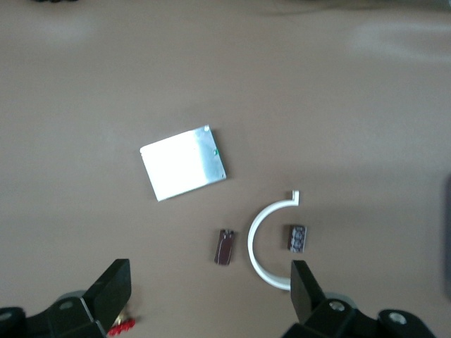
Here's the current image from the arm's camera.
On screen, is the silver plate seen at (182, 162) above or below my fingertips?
Above
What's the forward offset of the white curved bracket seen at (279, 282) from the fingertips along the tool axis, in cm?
33.5
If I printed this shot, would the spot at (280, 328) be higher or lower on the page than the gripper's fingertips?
Lower
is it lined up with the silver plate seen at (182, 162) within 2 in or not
No
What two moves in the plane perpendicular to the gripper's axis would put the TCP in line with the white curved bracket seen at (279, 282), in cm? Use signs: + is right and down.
10.7, 17.6
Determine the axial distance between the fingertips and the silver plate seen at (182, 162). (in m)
0.325
